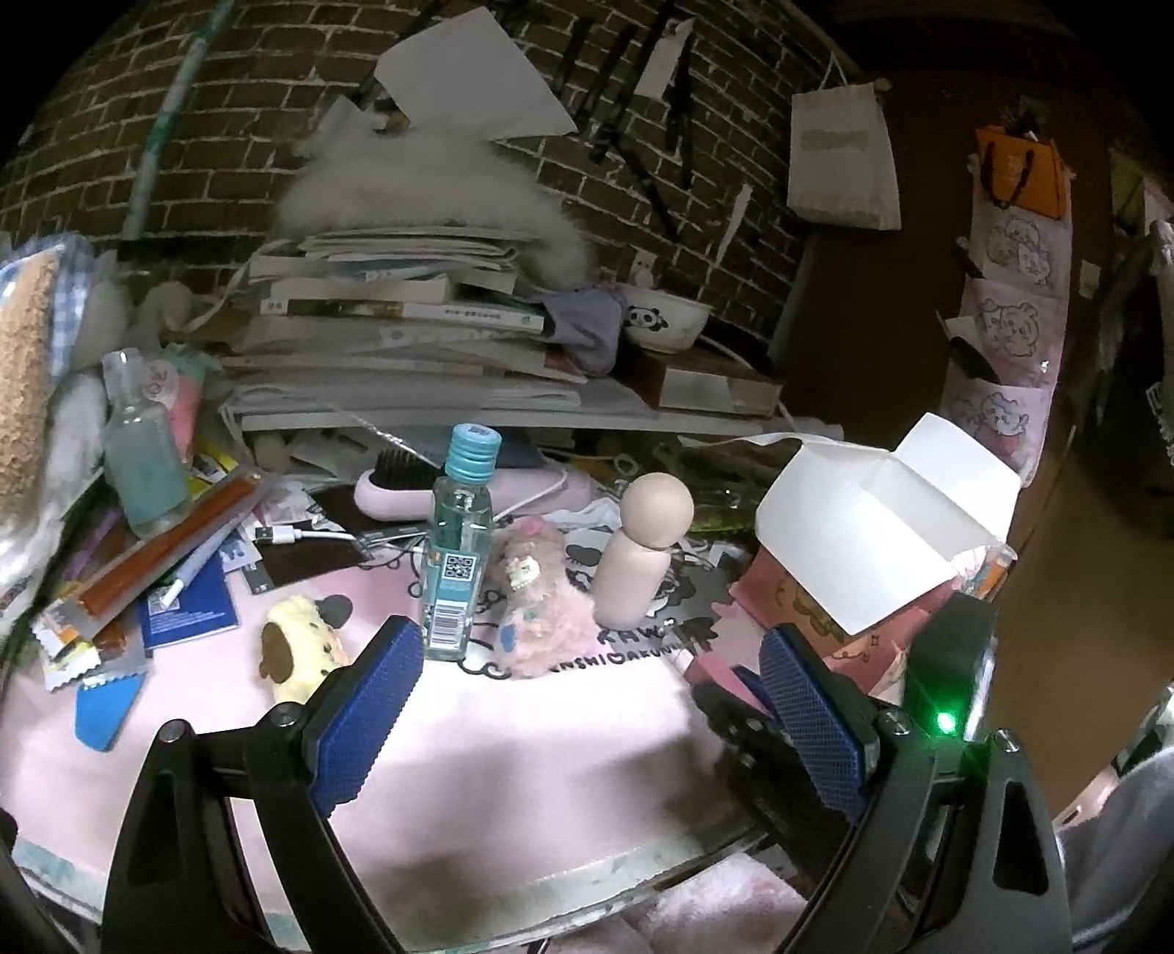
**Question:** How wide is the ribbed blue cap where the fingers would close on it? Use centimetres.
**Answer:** The ribbed blue cap: about 2.0 cm.

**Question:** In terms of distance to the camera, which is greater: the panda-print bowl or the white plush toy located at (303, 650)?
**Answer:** The panda-print bowl is the more distant one.

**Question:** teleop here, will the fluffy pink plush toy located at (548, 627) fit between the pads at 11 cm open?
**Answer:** yes

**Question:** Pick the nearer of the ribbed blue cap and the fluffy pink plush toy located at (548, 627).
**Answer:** It looks like the ribbed blue cap is nearer.

